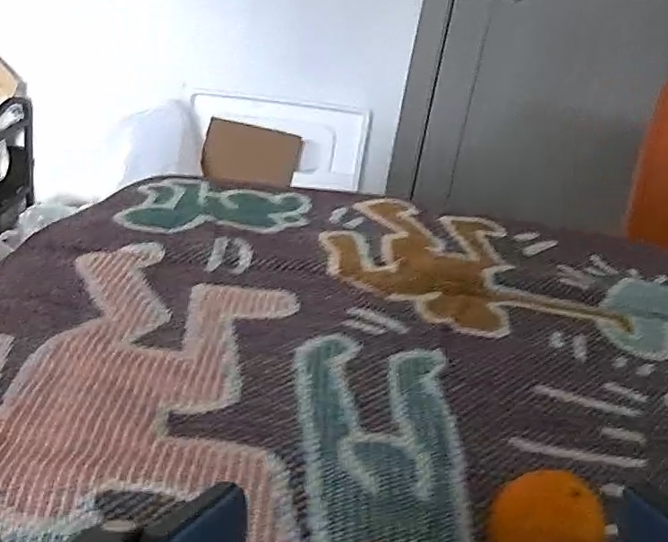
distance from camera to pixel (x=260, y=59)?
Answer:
About 162.7 cm from the camera.
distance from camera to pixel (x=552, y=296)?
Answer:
About 39.5 cm from the camera.
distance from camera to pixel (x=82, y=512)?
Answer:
About 20.4 cm from the camera.
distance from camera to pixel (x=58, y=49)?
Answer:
About 162.4 cm from the camera.
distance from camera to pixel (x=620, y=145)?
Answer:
About 165.7 cm from the camera.
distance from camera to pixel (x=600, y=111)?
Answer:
About 162.5 cm from the camera.
